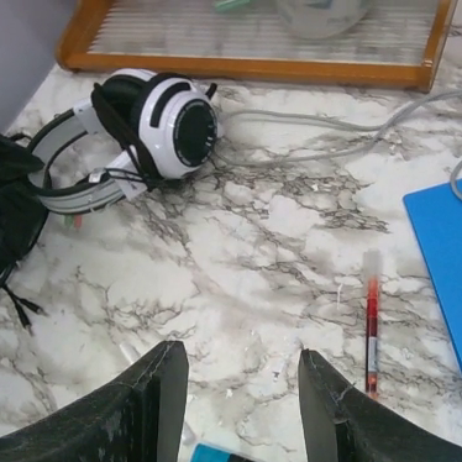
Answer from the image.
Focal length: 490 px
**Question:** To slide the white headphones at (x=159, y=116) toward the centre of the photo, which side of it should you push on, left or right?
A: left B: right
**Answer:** A: left

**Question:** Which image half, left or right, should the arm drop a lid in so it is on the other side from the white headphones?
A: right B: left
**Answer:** A: right

